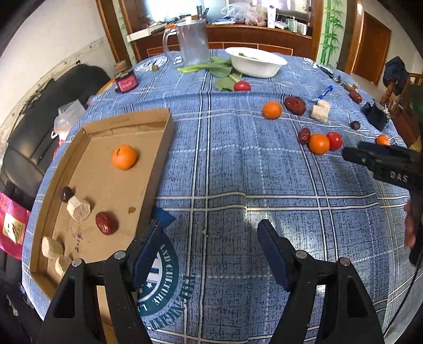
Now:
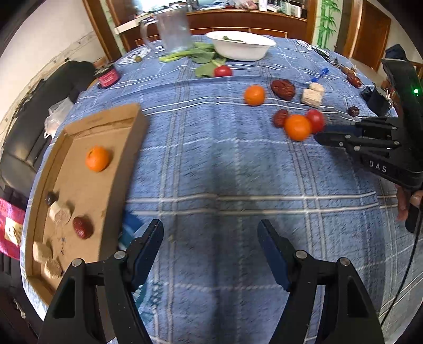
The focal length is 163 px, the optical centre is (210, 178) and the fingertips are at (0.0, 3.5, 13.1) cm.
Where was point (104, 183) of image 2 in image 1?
[132, 180]
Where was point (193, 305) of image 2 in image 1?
[226, 295]
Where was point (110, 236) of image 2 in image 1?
[143, 231]
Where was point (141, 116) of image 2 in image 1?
[171, 120]
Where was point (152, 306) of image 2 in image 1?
[183, 300]
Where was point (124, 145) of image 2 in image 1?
[159, 145]
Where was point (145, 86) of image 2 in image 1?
[168, 94]
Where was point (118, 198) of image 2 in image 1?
[150, 194]
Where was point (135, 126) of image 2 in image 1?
[167, 129]
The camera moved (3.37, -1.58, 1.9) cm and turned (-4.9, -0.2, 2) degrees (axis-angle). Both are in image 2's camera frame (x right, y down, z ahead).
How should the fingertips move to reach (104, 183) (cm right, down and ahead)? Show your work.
Match in image 1: (132, 180)
Lens distortion: too large to triangulate
Estimated depth ≈ 18.1 cm
Right of the camera ≈ -14.0 cm
Down from the camera ≈ 0.7 cm
Offset = (right, down, depth) - fingertips = (-14.0, 0.7, 18.1) - (0.0, 3.5, 13.1) = (-14.0, -2.8, 5.0) cm
If I closed now, would that point be between the fingertips? no
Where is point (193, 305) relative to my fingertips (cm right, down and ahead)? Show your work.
Match in image 1: (226, 295)
Lens distortion: too large to triangulate
Estimated depth ≈ 11.3 cm
Right of the camera ≈ -1.5 cm
Down from the camera ≈ 11.5 cm
Offset = (right, down, depth) - fingertips = (-1.5, 11.5, 11.3) - (0.0, 3.5, 13.1) = (-1.5, 8.0, -1.8) cm
If I closed now, would that point be between the fingertips? no
